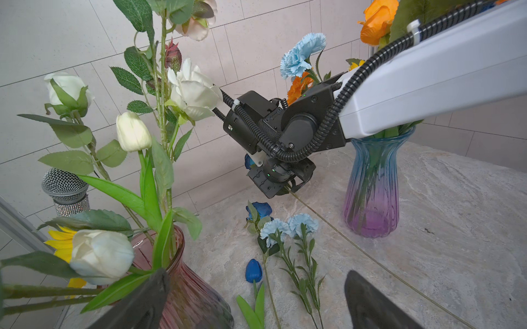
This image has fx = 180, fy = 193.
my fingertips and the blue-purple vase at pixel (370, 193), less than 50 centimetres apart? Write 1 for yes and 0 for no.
1
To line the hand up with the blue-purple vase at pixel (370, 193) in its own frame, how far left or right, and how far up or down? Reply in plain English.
The alignment correction needed for the blue-purple vase at pixel (370, 193) in the tool frame is 0.218 metres right and 0.112 metres down.
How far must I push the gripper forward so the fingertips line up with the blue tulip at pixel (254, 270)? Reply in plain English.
The forward distance from the fingertips along the gripper's pointing direction to the blue tulip at pixel (254, 270) is 0.184 metres.
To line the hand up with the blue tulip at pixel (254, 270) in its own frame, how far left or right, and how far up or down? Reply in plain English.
Aligning the claw with the blue tulip at pixel (254, 270) in the gripper's frame takes 0.007 metres left and 0.253 metres down.
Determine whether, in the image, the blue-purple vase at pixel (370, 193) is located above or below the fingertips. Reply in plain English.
In the image, the blue-purple vase at pixel (370, 193) is above the fingertips.
